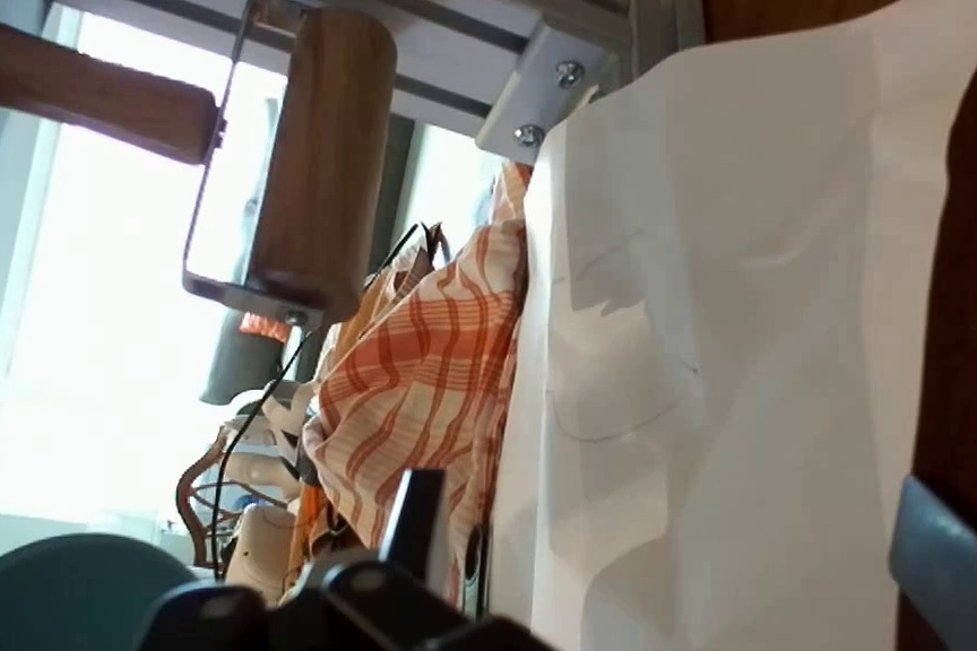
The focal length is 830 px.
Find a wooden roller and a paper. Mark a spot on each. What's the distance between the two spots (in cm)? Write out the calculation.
Wooden roller: pixel (325, 173), depth ≈ 28.3 cm
Paper: pixel (736, 193), depth ≈ 26.6 cm
Offset across the image ≈ 13.6 cm
Depth offset = 28.3 - 26.6 = 1.7 cm
Distance = sqrt(offset across the image^2 + depth offset^2) = sqrt(13.6^2 + 1.7^2) = 13.7 cm
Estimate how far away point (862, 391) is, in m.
0.206
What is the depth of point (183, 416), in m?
5.083
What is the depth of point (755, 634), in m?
0.210
